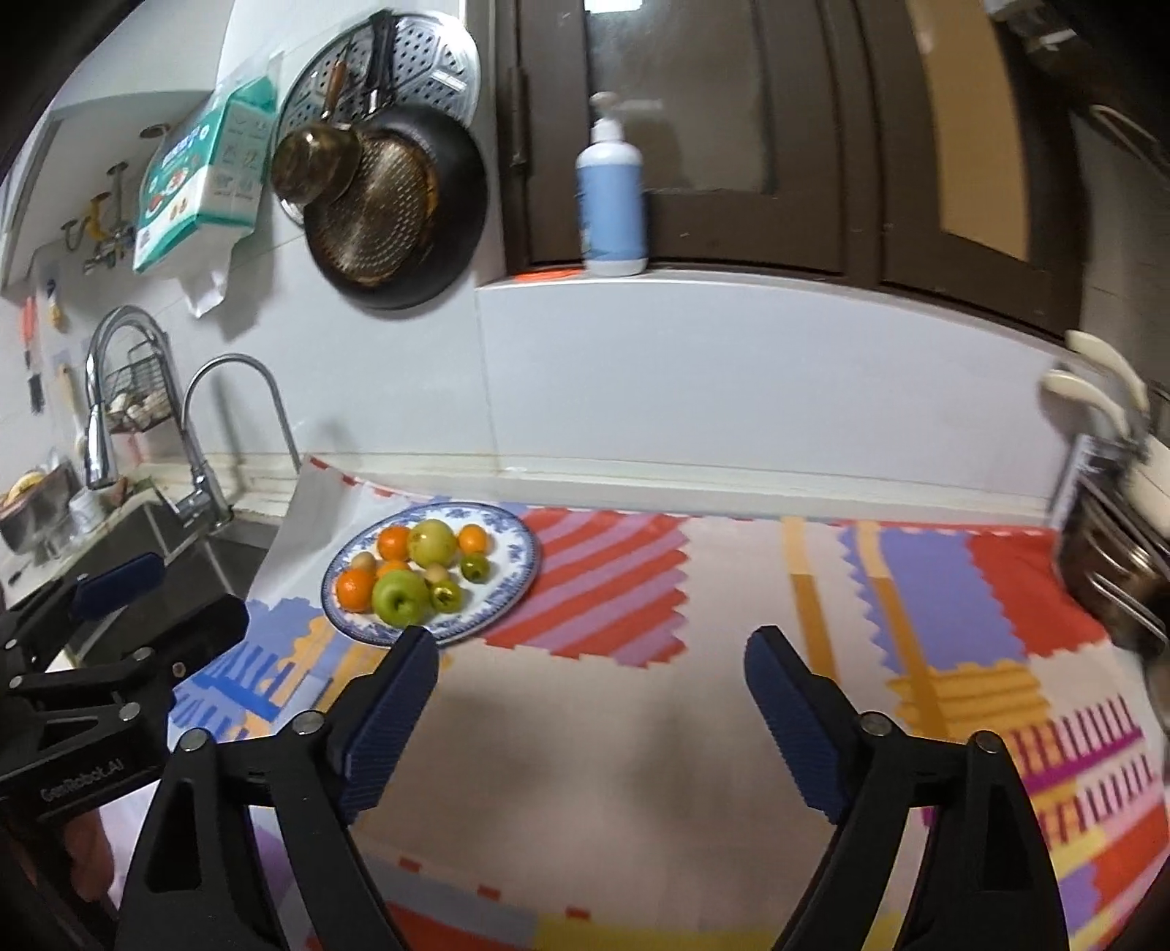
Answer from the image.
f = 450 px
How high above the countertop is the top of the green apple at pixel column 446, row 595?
0.026 metres
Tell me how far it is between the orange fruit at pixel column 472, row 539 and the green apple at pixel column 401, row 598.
0.104 metres
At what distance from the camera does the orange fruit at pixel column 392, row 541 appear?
0.412 metres
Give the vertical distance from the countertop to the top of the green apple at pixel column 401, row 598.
0.047 metres
